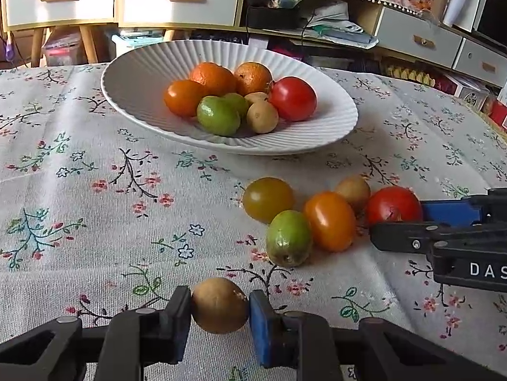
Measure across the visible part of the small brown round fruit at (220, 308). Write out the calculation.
Real span ~ 2.3 cm
Endpoints: (220, 277), (220, 334)
Apparent span = 334 - 277 = 57 px
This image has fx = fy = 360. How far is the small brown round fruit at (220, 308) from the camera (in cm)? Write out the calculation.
Distance from the camera = focal length * real span / apparent span = 360 * 2.3 / 57 = 14.5 cm
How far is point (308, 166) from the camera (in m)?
0.266
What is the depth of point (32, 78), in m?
0.338
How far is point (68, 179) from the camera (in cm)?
22.5
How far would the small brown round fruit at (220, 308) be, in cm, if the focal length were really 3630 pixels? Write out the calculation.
Distance from the camera = focal length * real span / apparent span = 3630 * 2.3 / 57 = 146.5 cm
